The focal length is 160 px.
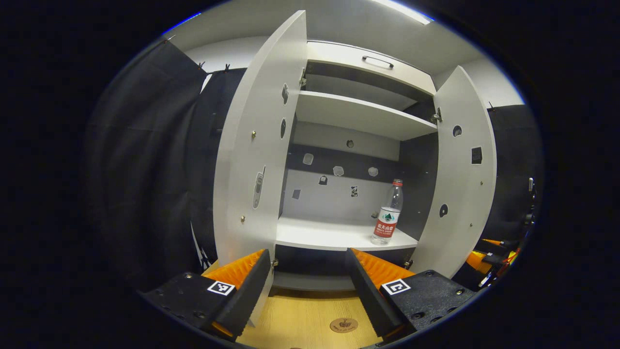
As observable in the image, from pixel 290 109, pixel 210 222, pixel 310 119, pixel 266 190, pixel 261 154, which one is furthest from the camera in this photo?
pixel 210 222

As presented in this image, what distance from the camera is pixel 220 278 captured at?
75 mm

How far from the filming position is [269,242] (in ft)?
0.960

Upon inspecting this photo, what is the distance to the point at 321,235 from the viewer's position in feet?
1.478

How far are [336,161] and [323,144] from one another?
0.099 meters

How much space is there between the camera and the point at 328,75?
45.1cm

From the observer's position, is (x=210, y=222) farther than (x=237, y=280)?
Yes

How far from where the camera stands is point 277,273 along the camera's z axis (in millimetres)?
430

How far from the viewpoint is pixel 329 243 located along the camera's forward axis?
398 mm

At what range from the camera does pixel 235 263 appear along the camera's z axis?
101 mm

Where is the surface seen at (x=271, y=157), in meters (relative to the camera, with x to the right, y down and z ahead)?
(-0.059, -0.033, 0.235)

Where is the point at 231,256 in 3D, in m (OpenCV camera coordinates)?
(-0.078, 0.091, 0.123)

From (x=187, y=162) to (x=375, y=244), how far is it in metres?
0.994

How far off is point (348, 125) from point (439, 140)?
378mm

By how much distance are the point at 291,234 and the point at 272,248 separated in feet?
0.304

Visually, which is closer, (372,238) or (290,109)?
(290,109)

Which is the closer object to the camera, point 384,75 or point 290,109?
point 290,109

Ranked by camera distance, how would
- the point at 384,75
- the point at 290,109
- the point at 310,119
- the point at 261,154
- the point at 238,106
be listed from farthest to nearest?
the point at 310,119 → the point at 384,75 → the point at 290,109 → the point at 261,154 → the point at 238,106

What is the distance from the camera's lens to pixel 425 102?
41.5 cm

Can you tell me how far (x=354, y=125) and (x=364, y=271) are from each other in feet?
2.030

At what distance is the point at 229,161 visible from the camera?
4.48 inches

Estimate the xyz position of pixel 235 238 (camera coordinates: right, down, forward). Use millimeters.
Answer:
(-75, 72, 133)
